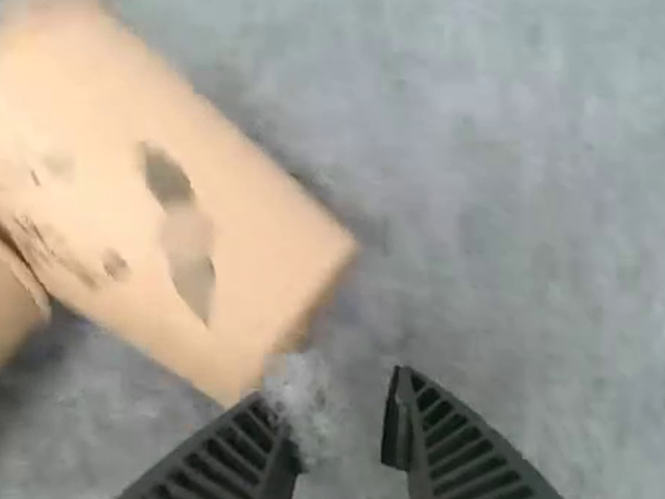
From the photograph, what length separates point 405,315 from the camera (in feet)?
0.666

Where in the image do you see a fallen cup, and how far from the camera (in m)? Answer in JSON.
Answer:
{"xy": [139, 224], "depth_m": 0.145}

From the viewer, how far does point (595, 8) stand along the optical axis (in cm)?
25.9

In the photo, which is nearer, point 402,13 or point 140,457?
point 140,457

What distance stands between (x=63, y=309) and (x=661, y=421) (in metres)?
0.181

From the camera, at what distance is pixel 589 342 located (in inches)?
7.93

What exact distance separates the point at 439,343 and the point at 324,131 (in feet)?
0.273

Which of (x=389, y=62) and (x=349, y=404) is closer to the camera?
(x=349, y=404)

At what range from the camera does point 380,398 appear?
0.629 ft

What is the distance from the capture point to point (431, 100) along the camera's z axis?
23.7 centimetres

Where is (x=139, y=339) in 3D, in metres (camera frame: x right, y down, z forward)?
(-0.044, 0.021, 0.155)

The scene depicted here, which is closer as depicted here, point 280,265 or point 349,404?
point 280,265

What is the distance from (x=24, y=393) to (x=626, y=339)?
179 mm

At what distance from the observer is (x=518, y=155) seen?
0.750 ft

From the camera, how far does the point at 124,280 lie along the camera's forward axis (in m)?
0.147

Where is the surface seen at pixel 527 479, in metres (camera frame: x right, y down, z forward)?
(0.029, 0.034, 0.096)

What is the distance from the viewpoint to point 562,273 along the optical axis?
21.1 centimetres

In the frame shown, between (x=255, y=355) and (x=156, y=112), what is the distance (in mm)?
59
